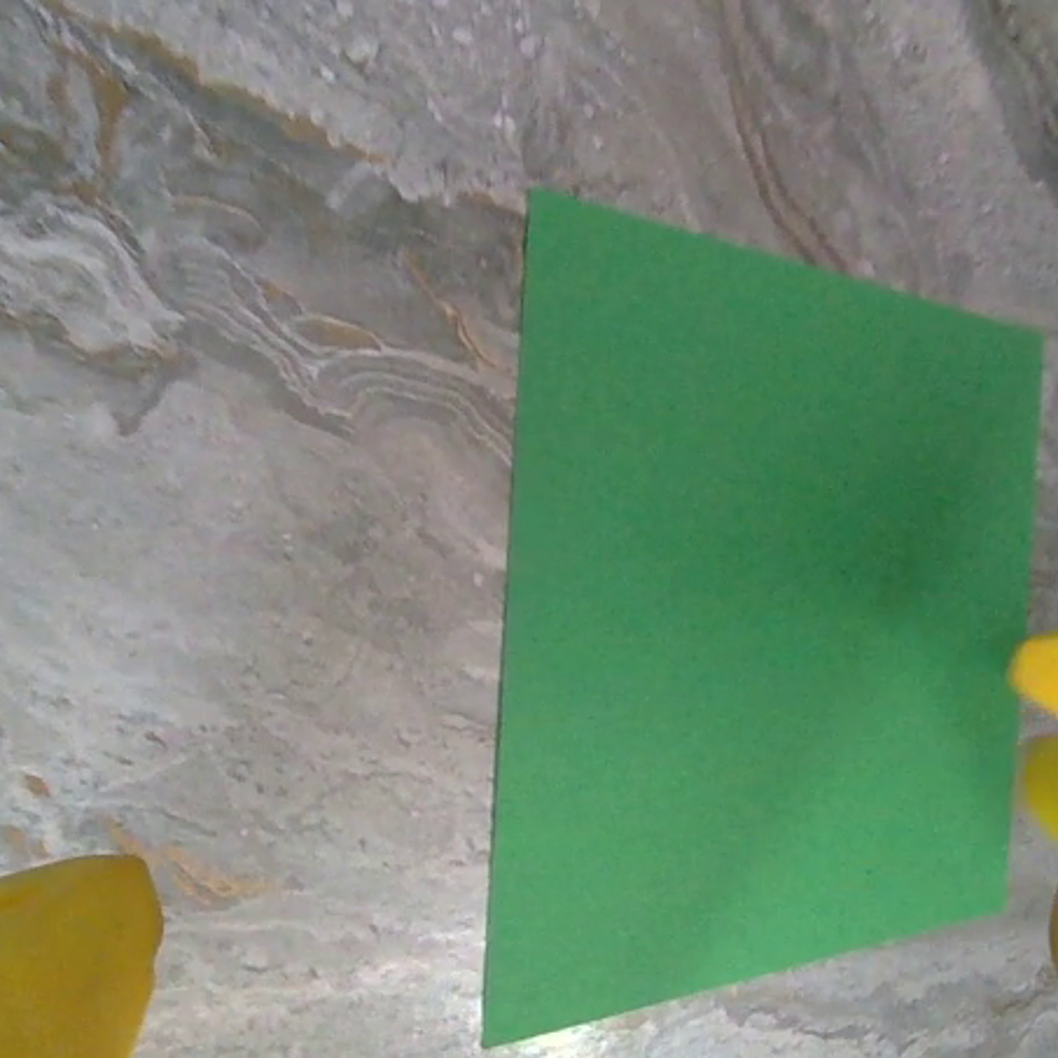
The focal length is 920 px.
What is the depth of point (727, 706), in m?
0.235
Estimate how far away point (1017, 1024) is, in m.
0.310
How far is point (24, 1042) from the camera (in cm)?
7.4
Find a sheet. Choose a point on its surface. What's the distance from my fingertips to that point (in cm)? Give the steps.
Where the fingertips would meet: at (601, 906), depth ≈ 9.3 cm
Sheet: at (764, 631), depth ≈ 24.0 cm
Ahead = object depth − fingertip depth = 24.0 − 9.3 = 14.7 cm
Right of the fingertips ≈ 4.5 cm
Down from the fingertips ≈ -1.7 cm
Total distance = √(ahead² + right² + down²) = √(14.7² + 4.5² + (-1.7)²) = 15.5 cm
